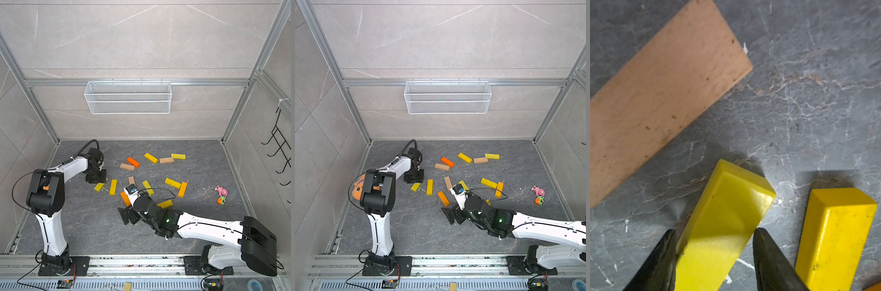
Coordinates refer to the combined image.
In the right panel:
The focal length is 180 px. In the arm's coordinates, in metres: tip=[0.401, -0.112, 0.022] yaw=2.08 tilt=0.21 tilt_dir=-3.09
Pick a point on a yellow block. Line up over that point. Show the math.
Yellow block: at (834, 236)
Spot straight below the gripper: (715, 240)
Offset right in the image: about 0.062 m
Offset up in the image: about 0.003 m
Image right, in the arm's axes = (cos(yaw), sin(yaw)) = (cos(2.08), sin(2.08)) = (-0.487, 0.873)
Image up, in the arm's axes = (-sin(yaw), cos(yaw)) = (-0.873, -0.487)
Move = offset right * image right + offset up * image up = 0.062 * (-0.487, 0.873) + 0.003 * (-0.873, -0.487) = (-0.033, 0.053) m
New position = tip + move = (0.401, -0.112) + (-0.033, 0.053) = (0.368, -0.059) m
Length of the move = sqrt((-0.033)^2 + 0.053^2) = 0.062 m
Lined up before moving (within 0.02 m)? 0.062 >= 0.02, so no
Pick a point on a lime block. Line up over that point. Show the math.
Lime block: at (723, 206)
Spot straight below the gripper: (715, 240)
Offset right in the image: about 0.003 m
Offset up in the image: about 0.026 m
Image right, in the arm's axes = (cos(yaw), sin(yaw)) = (cos(2.08), sin(2.08)) = (-0.487, 0.873)
Image up, in the arm's axes = (-sin(yaw), cos(yaw)) = (-0.873, -0.487)
Move = offset right * image right + offset up * image up = 0.003 * (-0.487, 0.873) + 0.026 * (-0.873, -0.487) = (-0.024, -0.010) m
New position = tip + move = (0.401, -0.112) + (-0.024, -0.010) = (0.377, -0.122) m
Length of the move = sqrt((-0.024)^2 + (-0.010)^2) = 0.026 m
Lined up before moving (within 0.02 m)? 0.026 >= 0.02, so no
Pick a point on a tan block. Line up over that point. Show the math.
Tan block: at (643, 98)
Spot straight below the gripper: (715, 240)
Offset right in the image: about -0.027 m
Offset up in the image: about 0.070 m
Image right, in the arm's axes = (cos(yaw), sin(yaw)) = (cos(2.08), sin(2.08)) = (-0.487, 0.873)
Image up, in the arm's axes = (-sin(yaw), cos(yaw)) = (-0.873, -0.487)
Move = offset right * image right + offset up * image up = -0.027 * (-0.487, 0.873) + 0.070 * (-0.873, -0.487) = (-0.048, -0.058) m
New position = tip + move = (0.401, -0.112) + (-0.048, -0.058) = (0.353, -0.170) m
Length of the move = sqrt((-0.048)^2 + (-0.058)^2) = 0.075 m
Lined up before moving (within 0.02 m)? 0.075 >= 0.02, so no
